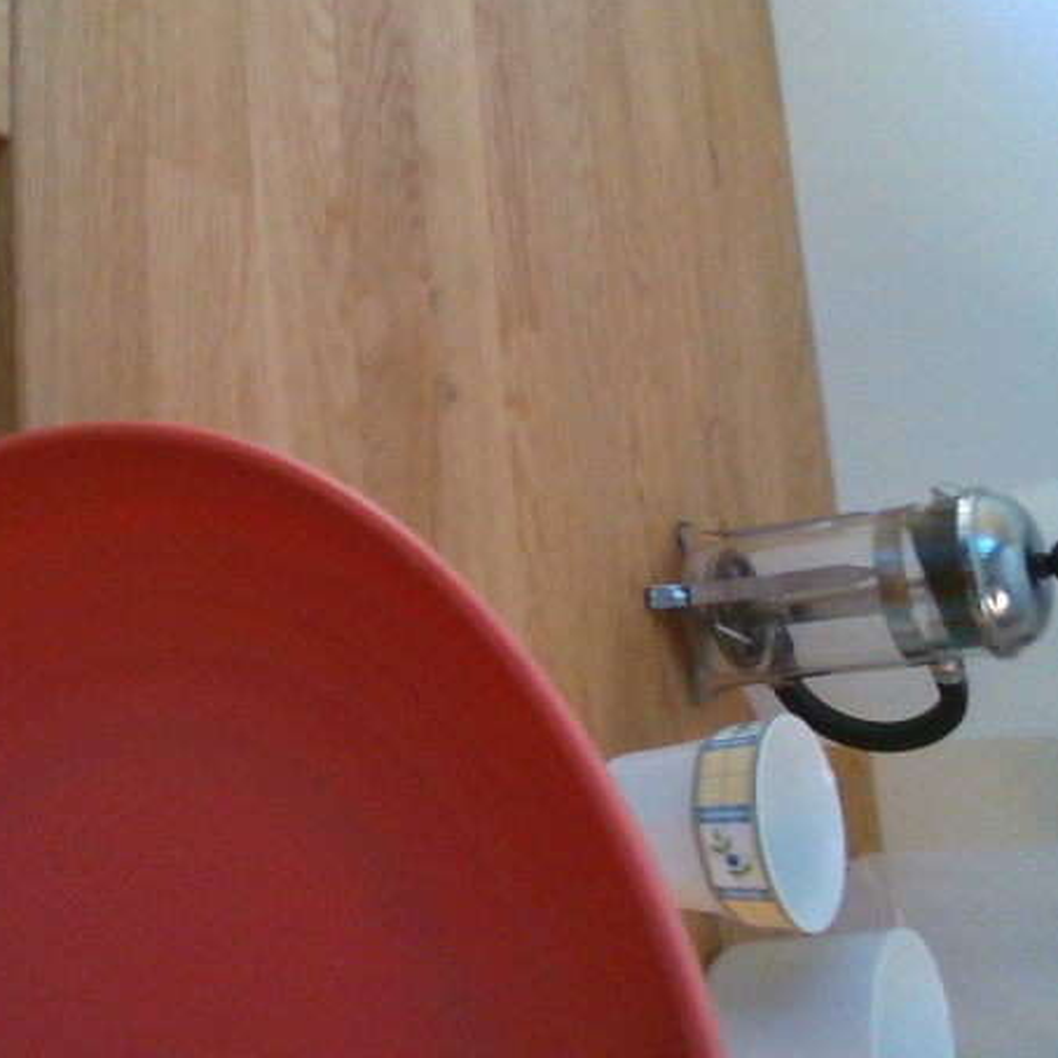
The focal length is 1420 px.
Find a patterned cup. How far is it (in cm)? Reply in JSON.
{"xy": [736, 811], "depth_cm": 52.3}
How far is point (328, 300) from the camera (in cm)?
49.3
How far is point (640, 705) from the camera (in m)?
0.622
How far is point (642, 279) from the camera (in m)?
0.700
